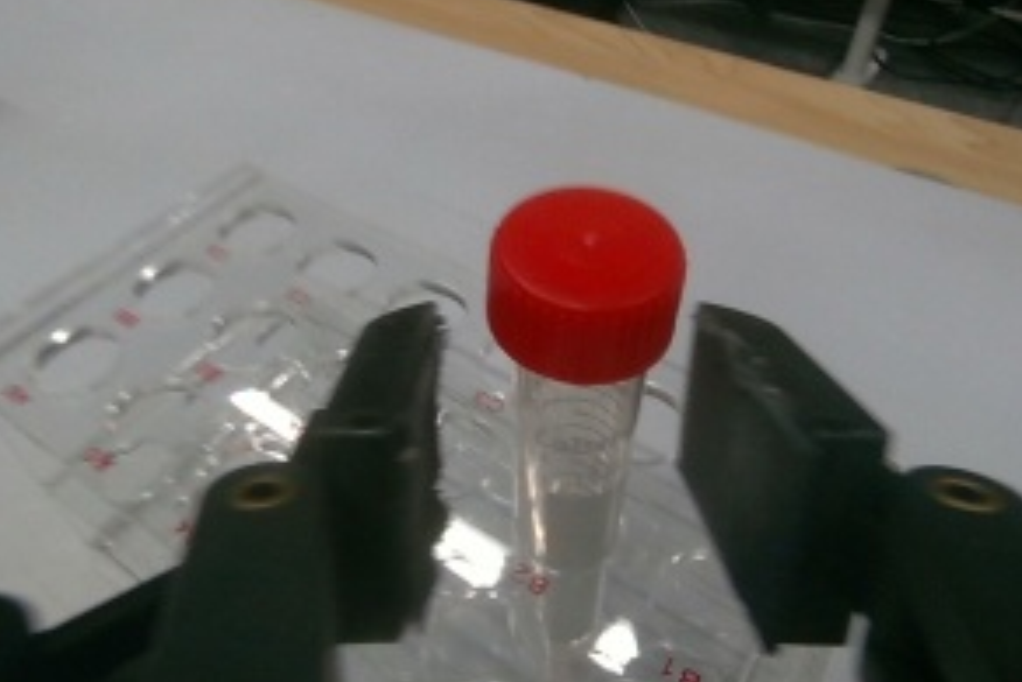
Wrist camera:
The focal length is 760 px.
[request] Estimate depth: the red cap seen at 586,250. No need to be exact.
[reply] Estimated at 3 in.
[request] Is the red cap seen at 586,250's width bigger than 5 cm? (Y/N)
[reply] N
